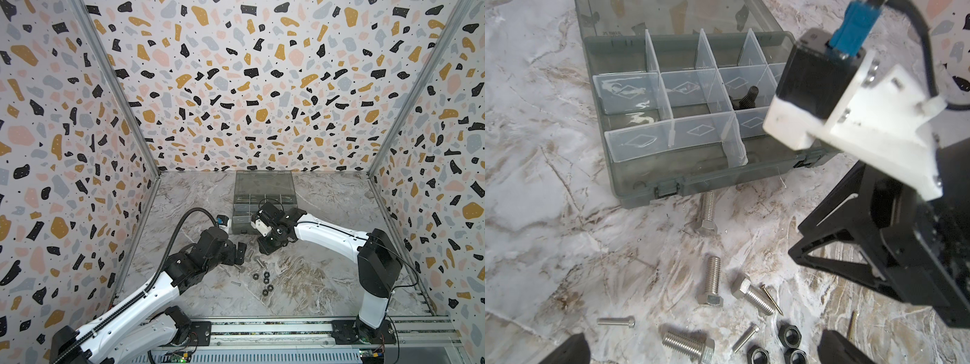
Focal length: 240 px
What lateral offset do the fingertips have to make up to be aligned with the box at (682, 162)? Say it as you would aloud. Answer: left three centimetres
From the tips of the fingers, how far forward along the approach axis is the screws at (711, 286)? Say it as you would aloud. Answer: thirteen centimetres
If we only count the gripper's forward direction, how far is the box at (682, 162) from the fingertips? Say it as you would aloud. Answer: twenty-four centimetres
